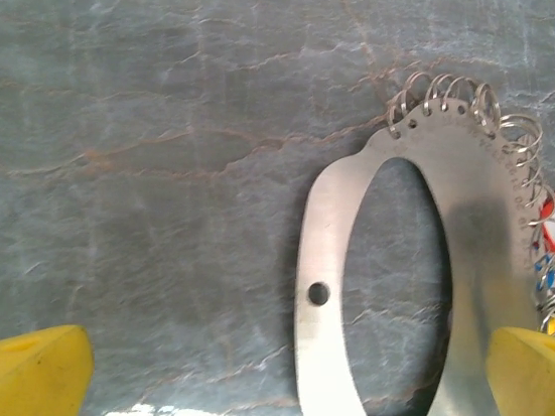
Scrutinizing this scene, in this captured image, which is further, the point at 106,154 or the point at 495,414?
the point at 495,414

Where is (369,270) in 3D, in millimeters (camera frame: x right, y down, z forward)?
(39, 27, 169)

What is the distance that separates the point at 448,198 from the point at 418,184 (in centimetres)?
1.5

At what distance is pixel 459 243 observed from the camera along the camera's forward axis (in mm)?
176

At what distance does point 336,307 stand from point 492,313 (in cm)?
7.7

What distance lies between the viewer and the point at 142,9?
148 millimetres

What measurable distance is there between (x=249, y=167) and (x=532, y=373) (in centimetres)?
11.1

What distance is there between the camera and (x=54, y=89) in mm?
139

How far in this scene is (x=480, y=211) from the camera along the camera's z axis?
18.0cm

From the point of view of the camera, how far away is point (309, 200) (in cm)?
15.4

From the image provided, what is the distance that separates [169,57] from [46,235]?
78 mm

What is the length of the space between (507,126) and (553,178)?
3.9cm

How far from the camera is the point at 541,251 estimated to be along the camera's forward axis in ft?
0.607

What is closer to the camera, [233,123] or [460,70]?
[233,123]

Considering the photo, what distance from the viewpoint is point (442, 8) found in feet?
0.614

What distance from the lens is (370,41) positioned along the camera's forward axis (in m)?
0.175

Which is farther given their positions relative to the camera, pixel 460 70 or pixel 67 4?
pixel 460 70

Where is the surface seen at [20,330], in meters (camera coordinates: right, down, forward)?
(-0.085, 0.041, 0.133)

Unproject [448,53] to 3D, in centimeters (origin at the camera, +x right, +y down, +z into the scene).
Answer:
(8.2, -7.4, 18.7)

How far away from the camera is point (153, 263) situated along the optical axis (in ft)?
0.476

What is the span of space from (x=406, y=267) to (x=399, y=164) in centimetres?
4.6
